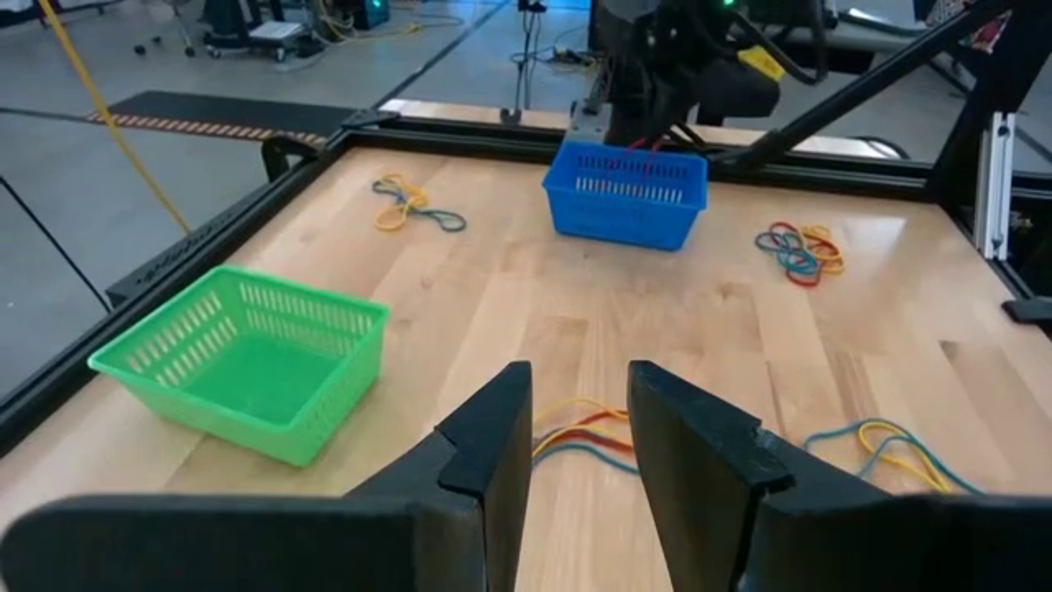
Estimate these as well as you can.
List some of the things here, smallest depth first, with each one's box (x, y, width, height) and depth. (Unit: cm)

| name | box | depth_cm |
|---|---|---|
| green plastic basket | [89, 266, 299, 199] | 39.7 |
| blue rubber band | [371, 181, 96, 53] | 56.3 |
| yellow rubber band | [375, 174, 52, 58] | 56.7 |
| blue plastic basket | [542, 141, 165, 109] | 59.3 |

